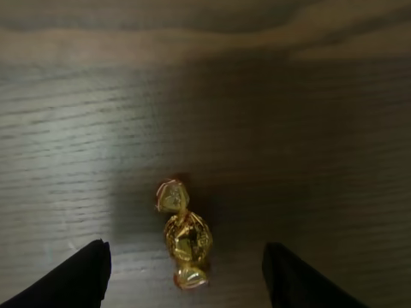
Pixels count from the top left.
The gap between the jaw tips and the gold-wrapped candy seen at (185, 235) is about 1.0 in.
